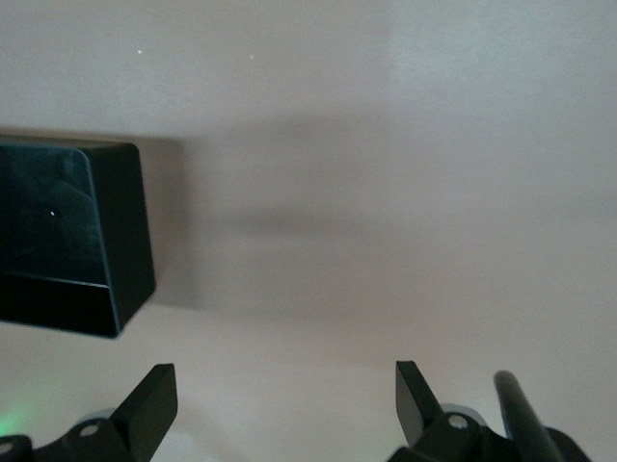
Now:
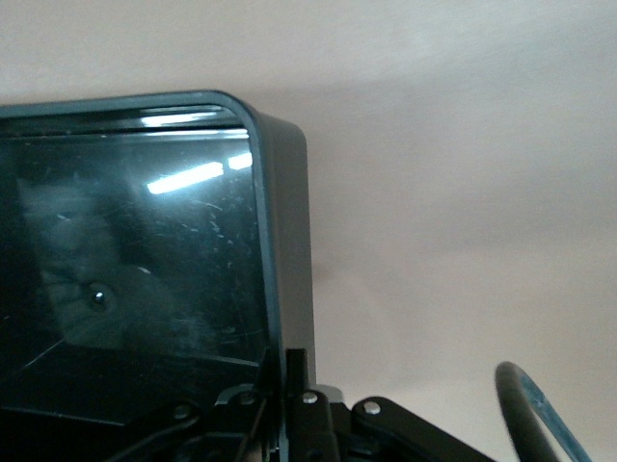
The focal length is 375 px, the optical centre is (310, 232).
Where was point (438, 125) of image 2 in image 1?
[252, 162]
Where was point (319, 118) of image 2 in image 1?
[192, 147]
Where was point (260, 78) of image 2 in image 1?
[164, 121]
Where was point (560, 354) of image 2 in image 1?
[321, 309]
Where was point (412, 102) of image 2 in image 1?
[239, 147]
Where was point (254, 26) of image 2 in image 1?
[162, 96]
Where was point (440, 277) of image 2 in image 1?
[254, 247]
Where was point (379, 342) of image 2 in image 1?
[221, 277]
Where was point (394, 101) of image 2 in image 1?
[230, 145]
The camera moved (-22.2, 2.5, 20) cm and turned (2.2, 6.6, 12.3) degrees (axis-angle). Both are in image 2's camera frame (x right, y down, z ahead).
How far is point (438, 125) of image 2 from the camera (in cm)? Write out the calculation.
Match in image 1: (252, 162)
Lens distortion: small
Without the rotation = (252, 162) rotated by (-2.2, -6.6, -12.3) degrees = (195, 194)
Shift in x = 195 - 438 = -243 px
Pixels from centre = 195 - 310 = -115 px
Depth = (focal length · move right - pixels from centre · move ahead) / shift = (375 · (-22.2) - (-115) · 20) / (-243) = (-8325 - (-2300)) / (-243) = -6025 / (-243) = 24.8 cm
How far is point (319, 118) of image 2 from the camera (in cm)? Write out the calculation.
Match in image 1: (192, 147)
Lens distortion: small
Without the rotation = (192, 147) rotated by (-2.2, -6.6, -12.3) degrees = (129, 191)
Shift in x = 129 - 319 = -190 px
Pixels from centre = 129 - 310 = -181 px
Depth = (focal length · move right - pixels from centre · move ahead) / shift = (375 · (-22.2) - (-181) · 20) / (-190) = (-8325 - (-3620)) / (-190) = -4705 / (-190) = 24.8 cm
